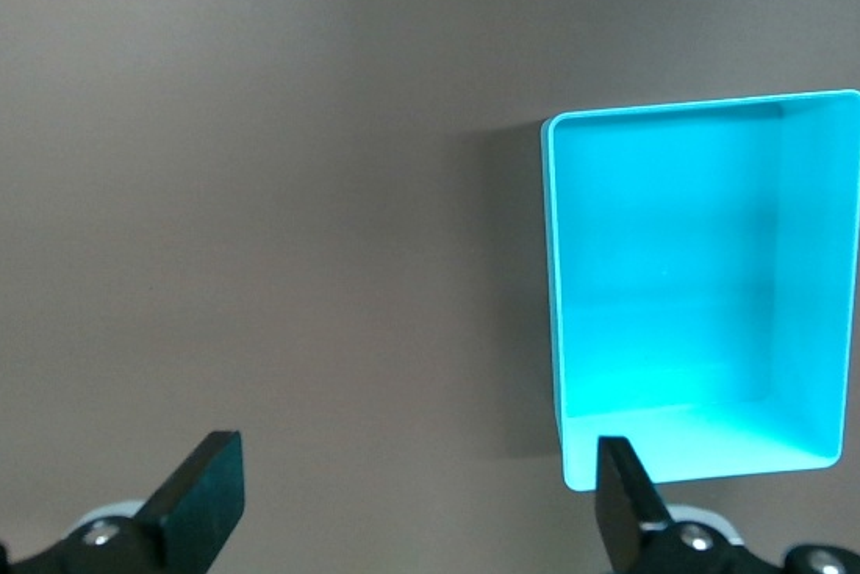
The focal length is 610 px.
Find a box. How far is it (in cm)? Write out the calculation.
Location: (702, 219)
Opposite edges: (703, 102), (722, 476)
Size in the image = √((722 - 703)² + (476 - 102)²) = 374 px
True size ≈ 31.0 cm
Depth = focal length · true size / size in the image = 610 · 31.0 / 374 = 50.6 cm
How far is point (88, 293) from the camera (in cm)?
52.3
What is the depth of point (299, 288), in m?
0.524
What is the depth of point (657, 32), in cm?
48.9
